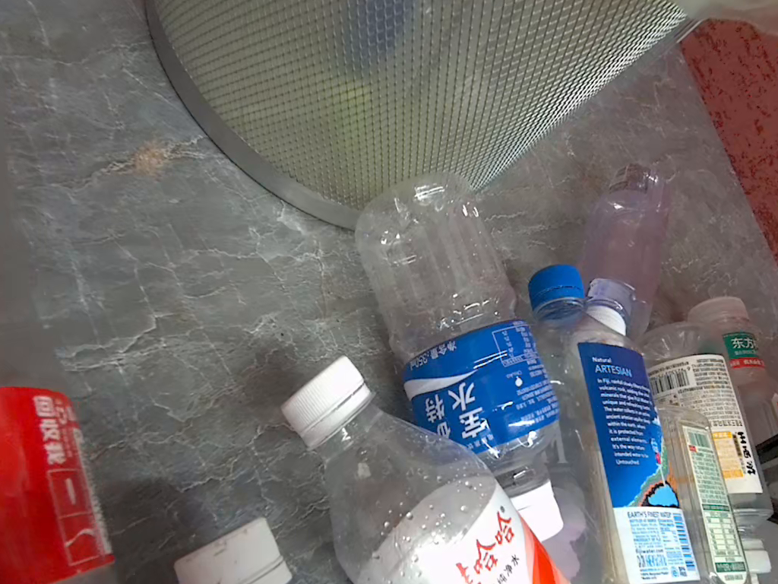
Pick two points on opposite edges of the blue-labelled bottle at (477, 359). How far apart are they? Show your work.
Real size ~ 6.1 cm
Edge pixels: (404, 386), (533, 339)
Apparent size = sqrt((533 - 404)**2 + (386 - 339)**2) = 137 px
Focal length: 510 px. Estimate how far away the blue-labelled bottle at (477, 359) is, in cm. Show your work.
Depth = focal length * real size / apparent size = 510 * 6.1 / 137 = 22.7 cm
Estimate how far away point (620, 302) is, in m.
0.32
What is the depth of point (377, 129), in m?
0.23
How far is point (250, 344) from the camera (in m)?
0.23
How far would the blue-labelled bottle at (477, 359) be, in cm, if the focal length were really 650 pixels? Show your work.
Depth = focal length * real size / apparent size = 650 * 6.1 / 137 = 28.9 cm
